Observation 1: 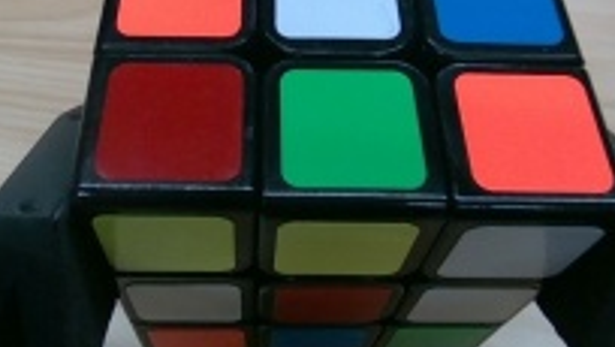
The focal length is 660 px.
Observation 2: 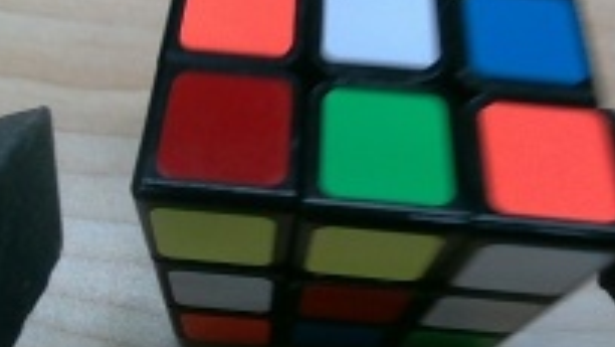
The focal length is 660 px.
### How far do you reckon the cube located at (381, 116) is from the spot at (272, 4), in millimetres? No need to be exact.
19 millimeters

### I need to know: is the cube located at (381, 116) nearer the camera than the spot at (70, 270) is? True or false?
true

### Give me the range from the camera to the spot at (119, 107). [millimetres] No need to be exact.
143 millimeters

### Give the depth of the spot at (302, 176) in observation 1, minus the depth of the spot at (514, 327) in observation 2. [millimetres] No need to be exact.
-21 millimeters

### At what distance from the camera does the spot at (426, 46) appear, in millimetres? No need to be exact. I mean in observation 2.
75 millimeters

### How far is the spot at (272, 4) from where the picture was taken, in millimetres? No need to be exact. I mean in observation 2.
75 millimeters

